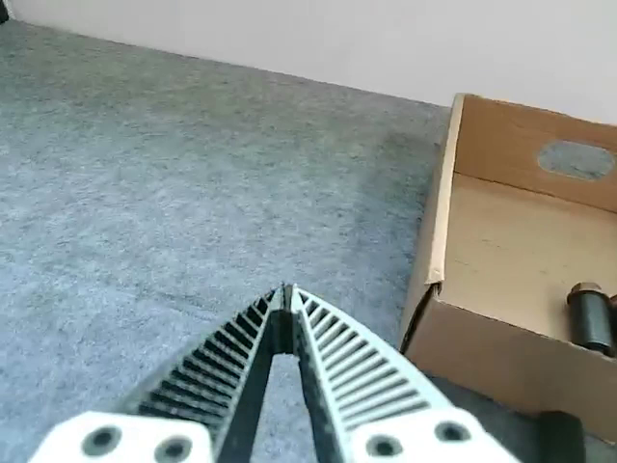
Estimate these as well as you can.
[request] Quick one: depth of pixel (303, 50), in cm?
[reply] Approx. 42.0 cm.
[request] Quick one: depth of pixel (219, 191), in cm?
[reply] Approx. 29.3 cm.
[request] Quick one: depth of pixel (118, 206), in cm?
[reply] Approx. 27.5 cm.
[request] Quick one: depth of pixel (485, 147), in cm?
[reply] Approx. 30.6 cm.
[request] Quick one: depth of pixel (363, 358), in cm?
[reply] Approx. 9.4 cm.
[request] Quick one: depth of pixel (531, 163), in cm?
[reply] Approx. 30.3 cm.
